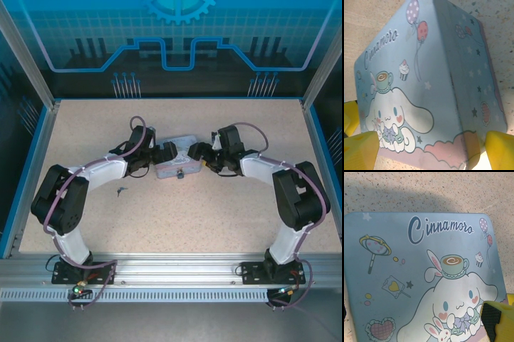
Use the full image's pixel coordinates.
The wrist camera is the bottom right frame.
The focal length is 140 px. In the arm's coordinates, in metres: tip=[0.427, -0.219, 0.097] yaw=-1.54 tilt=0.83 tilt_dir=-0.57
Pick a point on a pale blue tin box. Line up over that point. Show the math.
Pale blue tin box: pixel (402, 253)
Going straight down, the gripper lands at: (407, 306)
Offset right in the image ≈ -0.005 m
Offset up in the image ≈ 0.037 m
Image right, in the arm's axes = (cos(yaw), sin(yaw)) = (cos(-1.54), sin(-1.54)) = (0.031, -1.000)
Image up, in the arm's axes = (-sin(yaw), cos(yaw)) = (1.000, 0.031)
Move = offset right * image right + offset up * image up = -0.005 * (0.031, -1.000) + 0.037 * (1.000, 0.031) = (0.037, 0.006) m
New position = tip + move = (0.427, -0.219) + (0.037, 0.006) = (0.464, -0.213) m
Length of the move = sqrt(0.037^2 + 0.006^2) = 0.037 m
Lined up before the move (within 0.02 m)? 0.037 >= 0.02, so no
